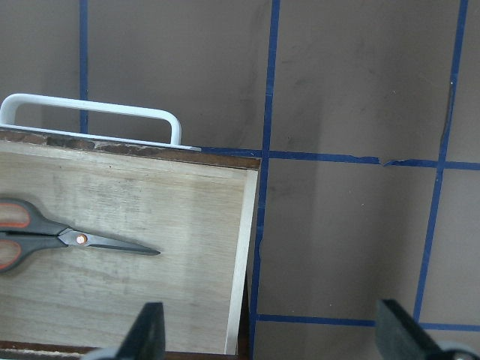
For alignment with the handle at [16, 247], the direction of travel is left.
The remaining forward travel before the fingers are even with the handle at [16, 247] is 8 inches.
